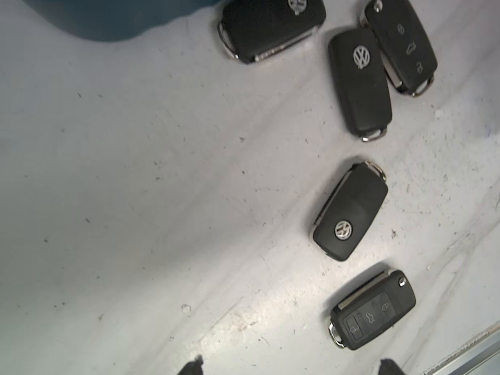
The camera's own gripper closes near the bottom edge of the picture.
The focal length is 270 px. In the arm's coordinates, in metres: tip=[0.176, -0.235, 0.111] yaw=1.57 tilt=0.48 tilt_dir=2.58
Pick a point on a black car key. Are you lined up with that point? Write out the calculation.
Black car key: at (276, 15)
Spot straight below the gripper: (241, 283)
Error right in the image ≈ 0.021 m
Error up in the image ≈ 0.157 m
Image right, in the arm's axes = (cos(yaw), sin(yaw)) = (cos(1.57), sin(1.57)) = (0.001, 1.000)
Image up, in the arm's axes = (-sin(yaw), cos(yaw)) = (-1.000, 0.001)
Move = error right × image right + error up × image up = 0.021 × (0.001, 1.000) + 0.157 × (-1.000, 0.001) = (-0.157, 0.021) m
Target = tip + move = (0.176, -0.235) + (-0.157, 0.021) = (0.019, -0.214) m
Length of the move = √((-0.157)² + 0.021²) = 0.158 m
Lined up (within 0.02 m)? 0.158 ≥ 0.02, so no
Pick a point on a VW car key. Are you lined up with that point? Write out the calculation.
VW car key: at (355, 57)
Spot straight below the gripper: (241, 283)
Error right in the image ≈ 0.073 m
Error up in the image ≈ 0.139 m
Image right, in the arm's axes = (cos(yaw), sin(yaw)) = (cos(1.57), sin(1.57)) = (0.001, 1.000)
Image up, in the arm's axes = (-sin(yaw), cos(yaw)) = (-1.000, 0.001)
Move = error right × image right + error up × image up = 0.073 × (0.001, 1.000) + 0.139 × (-1.000, 0.001) = (-0.139, 0.073) m
Target = tip + move = (0.176, -0.235) + (-0.139, 0.073) = (0.037, -0.162) m
Length of the move = √((-0.139)² + 0.073²) = 0.157 m
Lined up (within 0.02 m)? 0.157 ≥ 0.02, so no
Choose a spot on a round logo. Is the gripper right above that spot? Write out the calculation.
Round logo: at (298, 3)
Spot straight below the gripper: (241, 283)
Error right in the image ≈ 0.034 m
Error up in the image ≈ 0.165 m
Image right, in the arm's axes = (cos(yaw), sin(yaw)) = (cos(1.57), sin(1.57)) = (0.001, 1.000)
Image up, in the arm's axes = (-sin(yaw), cos(yaw)) = (-1.000, 0.001)
Move = error right × image right + error up × image up = 0.034 × (0.001, 1.000) + 0.165 × (-1.000, 0.001) = (-0.165, 0.034) m
Target = tip + move = (0.176, -0.235) + (-0.165, 0.034) = (0.011, -0.201) m
Length of the move = √((-0.165)² + 0.034²) = 0.168 m
Lined up (within 0.02 m)? 0.168 ≥ 0.02, so no
